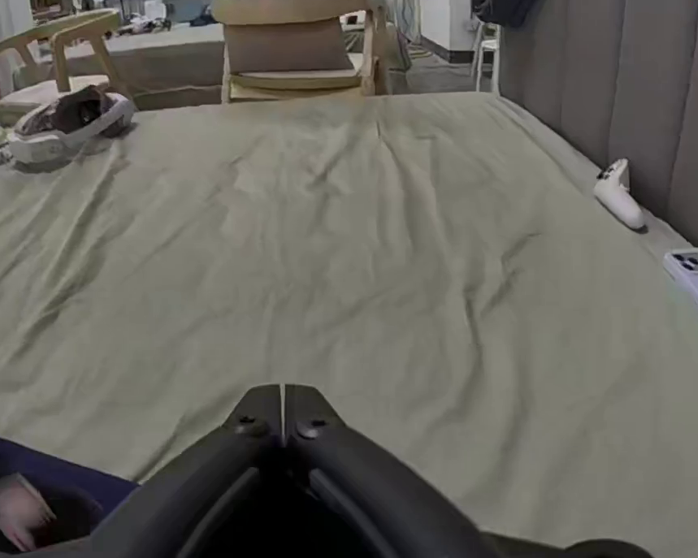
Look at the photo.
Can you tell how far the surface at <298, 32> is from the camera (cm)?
~124 centimeters
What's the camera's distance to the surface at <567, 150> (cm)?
~74 centimeters
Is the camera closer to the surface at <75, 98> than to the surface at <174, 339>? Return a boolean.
false
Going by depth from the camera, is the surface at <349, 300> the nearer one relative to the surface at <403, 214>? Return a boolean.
true
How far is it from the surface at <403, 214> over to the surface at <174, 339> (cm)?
~32 centimeters
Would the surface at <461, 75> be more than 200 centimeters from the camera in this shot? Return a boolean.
true
